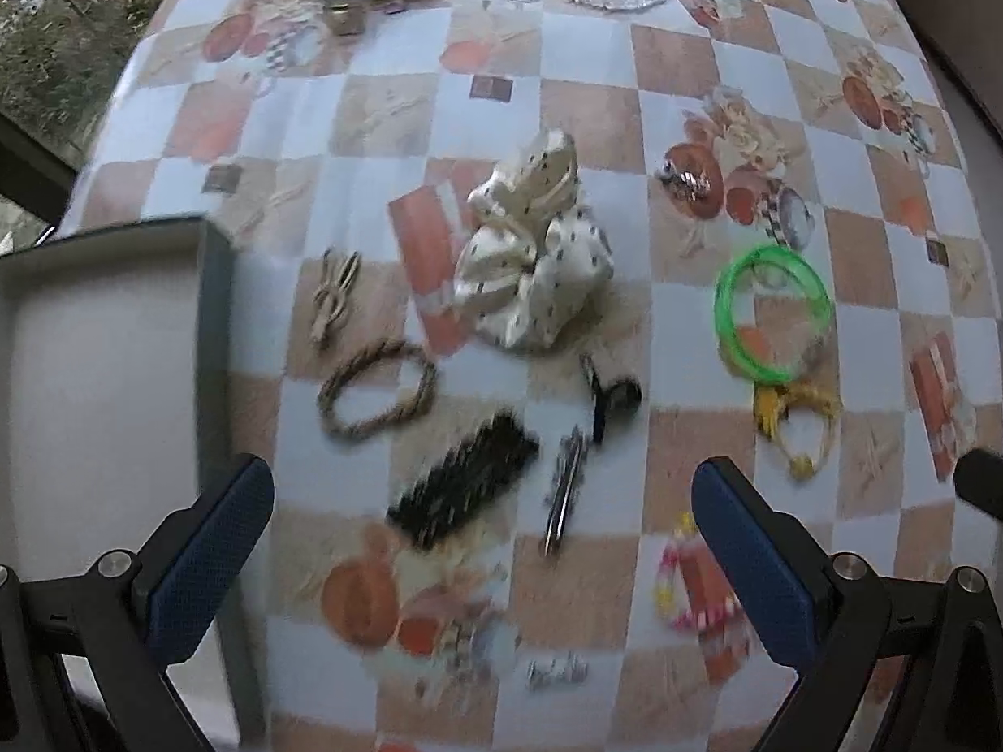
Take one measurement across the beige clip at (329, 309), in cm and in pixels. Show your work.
Physical size ≈ 4.8 cm
Edge pixels: (320, 348), (341, 261)
Size in pixels = √((341 − 320)² + (348 − 261)²) = 89 px
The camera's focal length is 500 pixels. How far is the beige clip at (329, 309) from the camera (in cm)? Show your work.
Distance = focal length × physical size ÷ size in pixels = 500 × 4.8 ÷ 89 = 27.0 cm
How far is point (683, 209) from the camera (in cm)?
27.0
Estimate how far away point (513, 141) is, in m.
0.282
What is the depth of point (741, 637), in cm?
21.0
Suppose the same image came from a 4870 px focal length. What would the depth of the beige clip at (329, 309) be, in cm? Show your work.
Distance = focal length × physical size ÷ size in pixels = 4870 × 4.8 ÷ 89 = 262.7 cm
